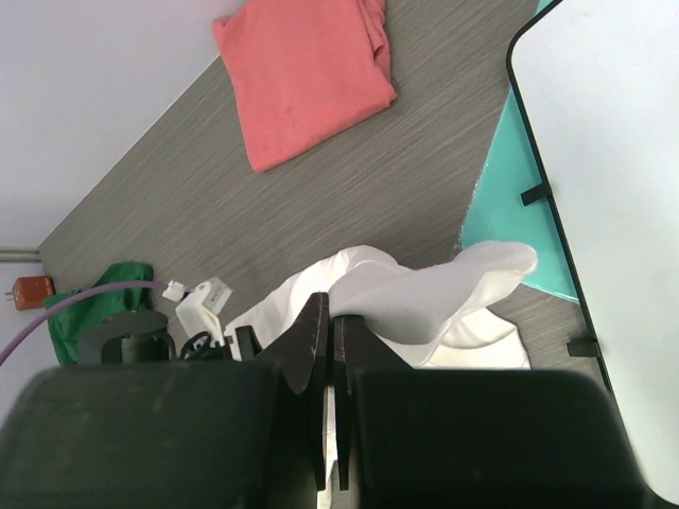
Question: depth from camera for the spot at pixel 650,346
A: 20.3 cm
B: 32.0 cm
Answer: B

Question: Is the spot at pixel 418,36 farther from the camera than the spot at pixel 229,163?
A: No
B: Yes
Answer: A

Question: Find the depth of the spot at pixel 527,233.
A: 24.8 cm
B: 41.0 cm
Answer: B

Question: Please tell me whether the spot at pixel 321,241 or the spot at pixel 554,193 is farther from the camera.
A: the spot at pixel 321,241
B: the spot at pixel 554,193
Answer: A

Question: please estimate depth for the spot at pixel 280,244
A: 229.4 cm
B: 57.1 cm
C: 114.4 cm
Answer: B

Question: Using depth, how far is the spot at pixel 418,36 from the spot at pixel 321,241?
A: 26.6 cm
B: 55.4 cm
Answer: A

